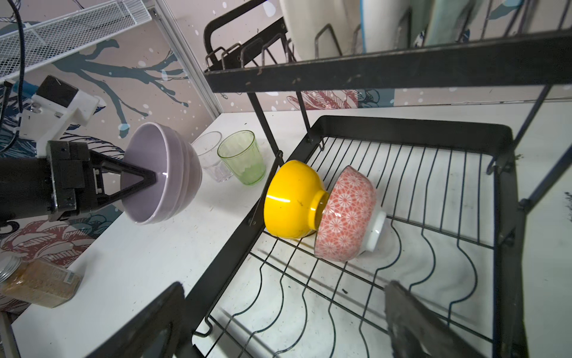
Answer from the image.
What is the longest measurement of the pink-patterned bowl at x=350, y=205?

about 9.8 cm

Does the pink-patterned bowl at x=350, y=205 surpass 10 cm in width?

nope

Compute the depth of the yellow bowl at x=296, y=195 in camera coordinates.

about 25.3 cm

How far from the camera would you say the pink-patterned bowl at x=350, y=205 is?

about 21.0 cm

